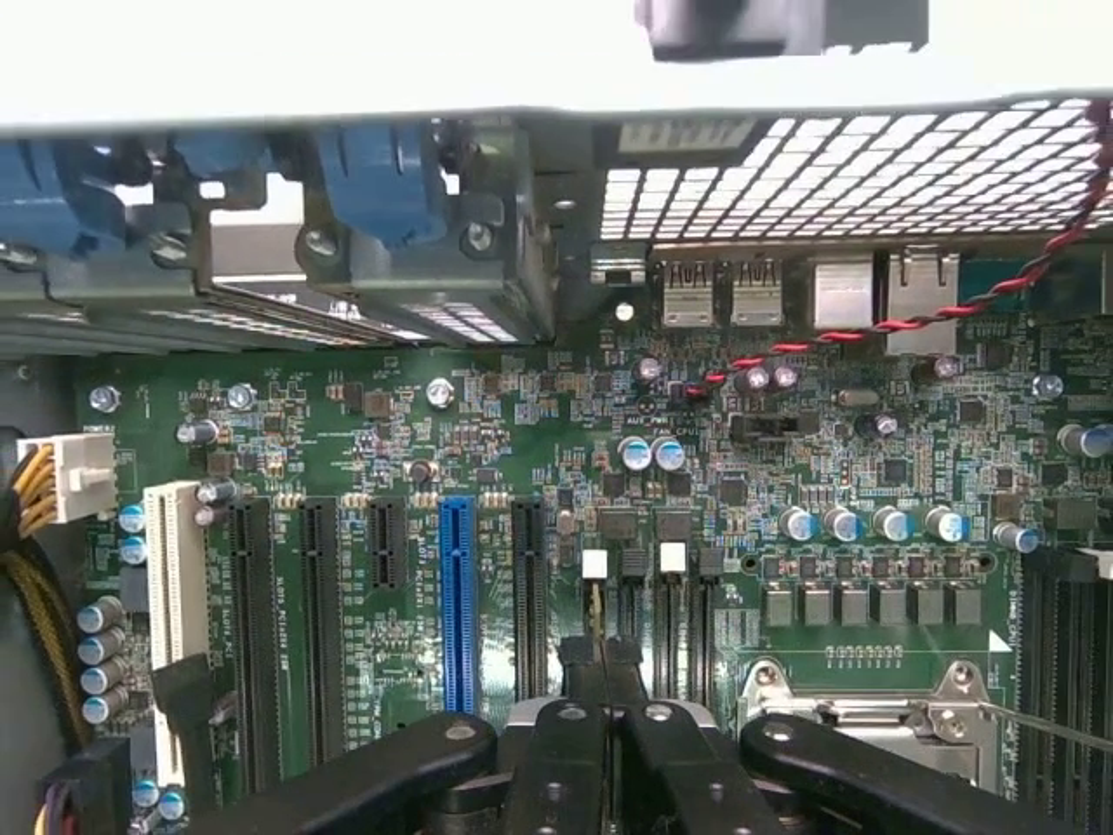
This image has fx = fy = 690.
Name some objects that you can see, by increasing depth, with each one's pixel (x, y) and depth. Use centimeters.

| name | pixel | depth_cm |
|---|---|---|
| cylindrical capacitor | [1077, 440] | 18.5 |
| cylindrical capacitor | [943, 524] | 18.5 |
| cylindrical capacitor | [893, 524] | 18.7 |
| cylindrical capacitor | [844, 526] | 18.8 |
| cylindrical capacitor | [668, 454] | 18.8 |
| cylindrical capacitor | [797, 524] | 18.8 |
| cylindrical capacitor | [635, 453] | 18.8 |
| black memory slot | [527, 515] | 18.8 |
| white power connector | [84, 463] | 18.9 |
| cylindrical capacitor | [1009, 534] | 18.9 |
| white expansion slot | [176, 545] | 18.9 |
| black expansion slot | [386, 517] | 19.2 |
| blue expansion slot | [459, 592] | 19.2 |
| cylindrical capacitor | [202, 432] | 19.4 |
| black expansion slot | [251, 541] | 19.5 |
| cylindrical capacitor | [93, 649] | 19.8 |
| cylindrical capacitor | [94, 681] | 19.8 |
| cylindrical capacitor | [96, 710] | 19.9 |
| black expansion slot | [322, 613] | 20.0 |
| cylindrical capacitor | [108, 611] | 20.0 |

